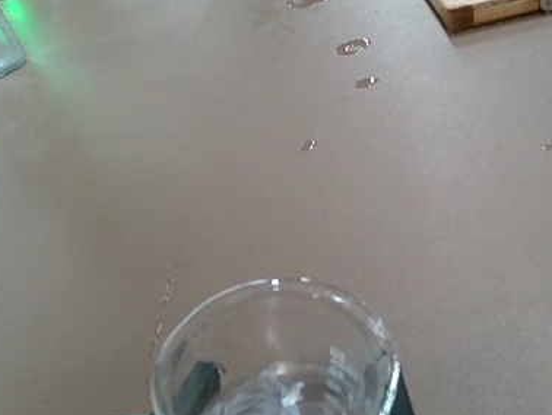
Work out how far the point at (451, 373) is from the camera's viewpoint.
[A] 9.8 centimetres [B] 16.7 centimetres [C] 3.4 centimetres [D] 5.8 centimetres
[B] 16.7 centimetres
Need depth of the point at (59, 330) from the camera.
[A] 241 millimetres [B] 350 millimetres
[A] 241 millimetres
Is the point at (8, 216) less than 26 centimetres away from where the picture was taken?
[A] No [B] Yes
[A] No
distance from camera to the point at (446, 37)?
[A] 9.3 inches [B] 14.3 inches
[B] 14.3 inches
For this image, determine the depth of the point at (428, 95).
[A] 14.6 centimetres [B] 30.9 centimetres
[B] 30.9 centimetres
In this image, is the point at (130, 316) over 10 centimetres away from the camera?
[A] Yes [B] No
[A] Yes
